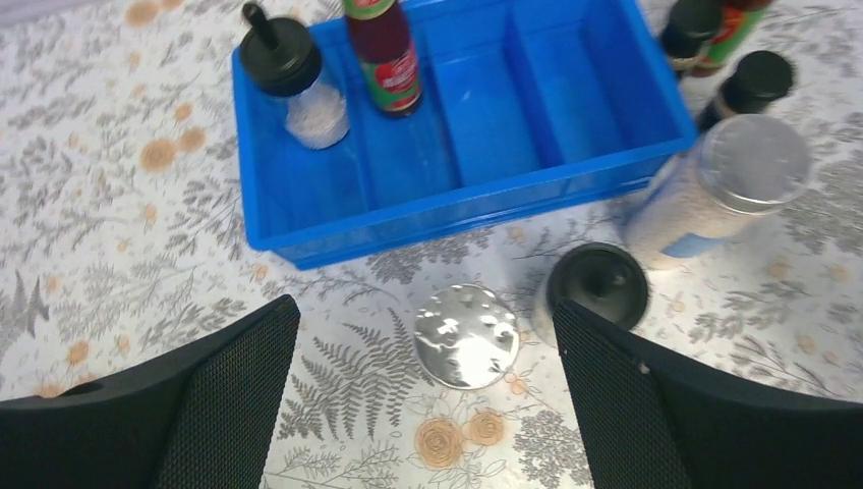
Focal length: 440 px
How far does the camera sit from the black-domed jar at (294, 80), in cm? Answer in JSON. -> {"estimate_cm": 35}
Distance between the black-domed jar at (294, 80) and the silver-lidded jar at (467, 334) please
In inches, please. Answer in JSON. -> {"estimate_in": 10}
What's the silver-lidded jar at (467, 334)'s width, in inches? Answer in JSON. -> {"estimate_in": 2}
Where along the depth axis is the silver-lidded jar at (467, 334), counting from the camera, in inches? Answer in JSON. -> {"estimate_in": 9}
